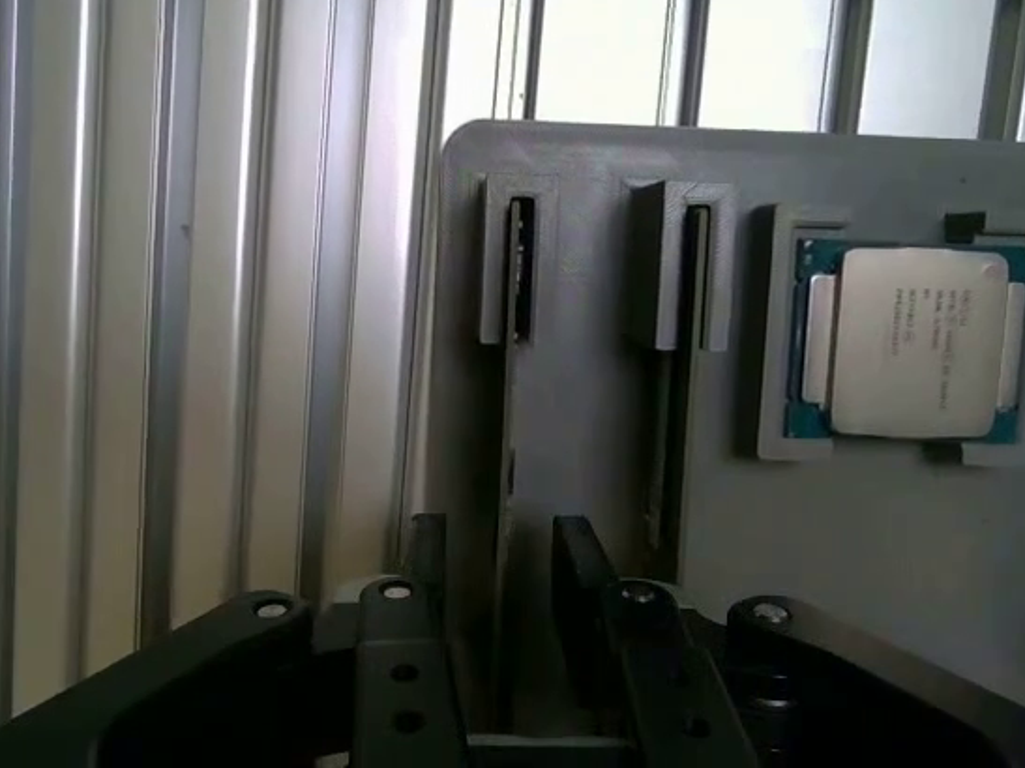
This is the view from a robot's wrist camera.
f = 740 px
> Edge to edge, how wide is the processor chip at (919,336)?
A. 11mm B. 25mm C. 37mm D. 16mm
C
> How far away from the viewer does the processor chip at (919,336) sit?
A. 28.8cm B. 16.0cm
B
